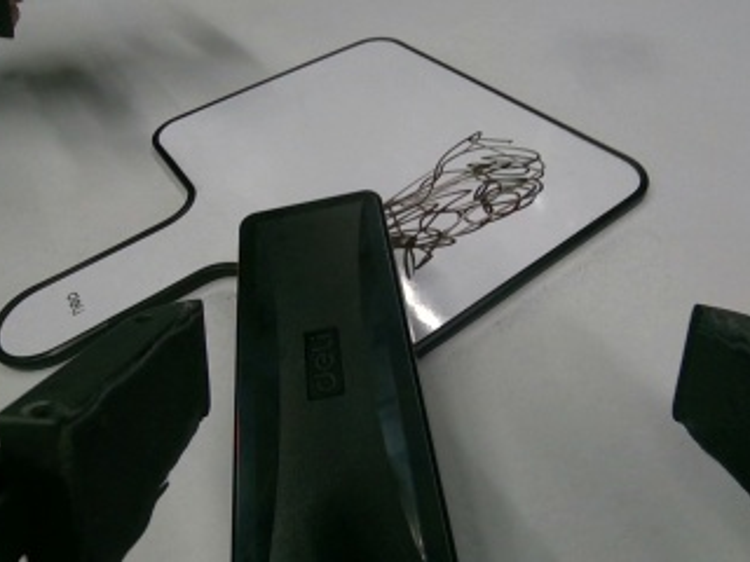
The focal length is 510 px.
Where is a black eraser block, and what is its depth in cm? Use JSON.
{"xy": [338, 497], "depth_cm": 11.5}
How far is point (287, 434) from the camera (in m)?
0.126
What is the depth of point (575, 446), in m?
0.148
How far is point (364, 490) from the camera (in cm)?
11.5
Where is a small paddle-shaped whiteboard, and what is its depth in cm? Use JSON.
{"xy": [498, 183], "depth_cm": 22.3}
